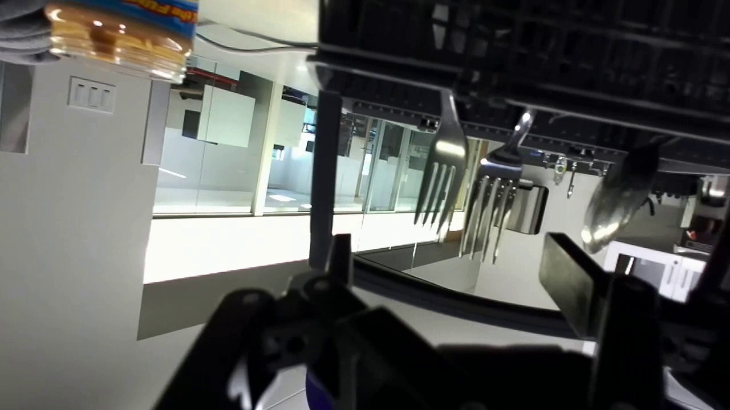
Find the depth of pixel (36, 124). I need it in feet. Round it.

About 5 feet

Say how far pixel (450, 258) is from pixel (314, 260). I need it in feet. Round it.

About 16 feet

depth check: pixel (236, 104) beyond the spoon at (621, 188)?

Yes

Which is more close to camera, pixel (235, 213) or pixel (314, 260)?

Pixel (314, 260)

